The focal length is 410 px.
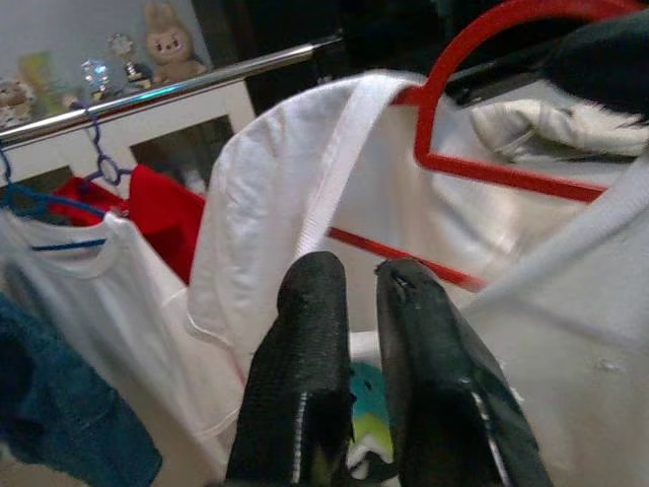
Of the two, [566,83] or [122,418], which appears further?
[122,418]

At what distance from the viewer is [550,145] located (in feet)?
1.63

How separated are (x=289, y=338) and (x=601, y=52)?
11.7 cm

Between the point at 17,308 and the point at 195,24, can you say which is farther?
the point at 195,24

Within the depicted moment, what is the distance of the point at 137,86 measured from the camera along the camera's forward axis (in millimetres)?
1071

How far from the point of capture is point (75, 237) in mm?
475

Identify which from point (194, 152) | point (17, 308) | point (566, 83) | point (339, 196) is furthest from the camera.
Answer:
point (194, 152)

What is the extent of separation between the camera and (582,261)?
0.13 meters

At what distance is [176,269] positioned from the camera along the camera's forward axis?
1.657 feet

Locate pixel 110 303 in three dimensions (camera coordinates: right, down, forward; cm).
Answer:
(-26.8, 7.4, 50.7)

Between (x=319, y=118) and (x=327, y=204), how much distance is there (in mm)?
52

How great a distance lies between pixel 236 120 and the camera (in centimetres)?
95.1

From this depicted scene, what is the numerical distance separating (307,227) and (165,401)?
47.1cm

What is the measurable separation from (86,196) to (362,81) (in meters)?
0.47

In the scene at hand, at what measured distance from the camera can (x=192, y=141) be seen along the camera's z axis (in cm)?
94.2

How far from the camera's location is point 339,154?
18.8 cm

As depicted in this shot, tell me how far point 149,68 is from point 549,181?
3.806 ft

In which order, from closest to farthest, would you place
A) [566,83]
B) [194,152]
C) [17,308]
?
1. [566,83]
2. [17,308]
3. [194,152]

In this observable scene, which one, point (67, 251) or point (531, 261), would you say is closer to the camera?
point (531, 261)

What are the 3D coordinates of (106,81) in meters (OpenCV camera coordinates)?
(-0.559, -0.415, 1.041)

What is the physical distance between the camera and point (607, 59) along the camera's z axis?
0.372ft

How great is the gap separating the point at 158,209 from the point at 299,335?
0.46 metres

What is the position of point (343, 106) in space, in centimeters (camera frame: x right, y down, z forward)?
(0.9, -6.9, 20.3)
